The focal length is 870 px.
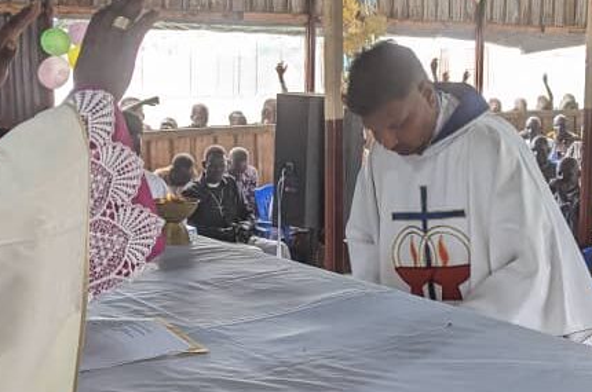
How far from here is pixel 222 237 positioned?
6.68 metres

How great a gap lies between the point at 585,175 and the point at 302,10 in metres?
7.12

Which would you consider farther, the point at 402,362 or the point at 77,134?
the point at 402,362

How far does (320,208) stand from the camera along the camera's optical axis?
23.6ft

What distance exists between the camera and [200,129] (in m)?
12.5

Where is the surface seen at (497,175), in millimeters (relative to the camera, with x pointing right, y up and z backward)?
(636, 64, -2704)

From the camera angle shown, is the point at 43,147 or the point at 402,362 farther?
the point at 402,362

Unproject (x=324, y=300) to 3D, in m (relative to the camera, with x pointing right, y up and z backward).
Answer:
(0.07, -0.26, -2.23)

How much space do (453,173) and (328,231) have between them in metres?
4.12

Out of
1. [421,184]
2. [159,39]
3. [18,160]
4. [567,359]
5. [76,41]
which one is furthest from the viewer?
[159,39]

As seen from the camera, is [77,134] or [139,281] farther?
[139,281]

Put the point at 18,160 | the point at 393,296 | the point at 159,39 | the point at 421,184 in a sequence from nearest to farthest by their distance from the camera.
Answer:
the point at 18,160
the point at 393,296
the point at 421,184
the point at 159,39

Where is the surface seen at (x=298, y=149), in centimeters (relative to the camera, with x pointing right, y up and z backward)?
(3, 40, -741)

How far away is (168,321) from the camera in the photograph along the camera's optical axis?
214cm

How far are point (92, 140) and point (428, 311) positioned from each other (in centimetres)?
88

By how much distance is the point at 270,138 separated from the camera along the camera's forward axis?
13154mm

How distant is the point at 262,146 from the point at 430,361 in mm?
11555

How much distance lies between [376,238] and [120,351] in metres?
1.41

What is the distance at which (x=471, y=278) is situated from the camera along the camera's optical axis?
278cm

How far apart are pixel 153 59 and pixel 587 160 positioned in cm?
857

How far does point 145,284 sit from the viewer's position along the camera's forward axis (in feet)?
8.13

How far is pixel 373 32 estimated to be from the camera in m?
10.0

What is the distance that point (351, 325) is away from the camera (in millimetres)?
2007
